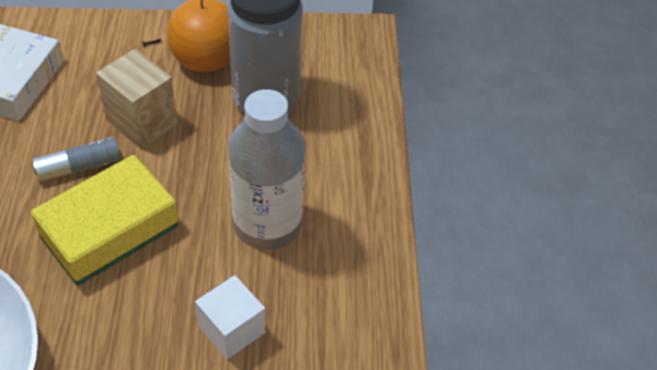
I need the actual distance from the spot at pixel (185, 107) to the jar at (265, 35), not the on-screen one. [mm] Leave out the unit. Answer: 130
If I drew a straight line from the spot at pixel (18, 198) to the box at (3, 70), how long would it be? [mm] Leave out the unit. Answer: 129
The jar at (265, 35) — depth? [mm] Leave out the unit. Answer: 725
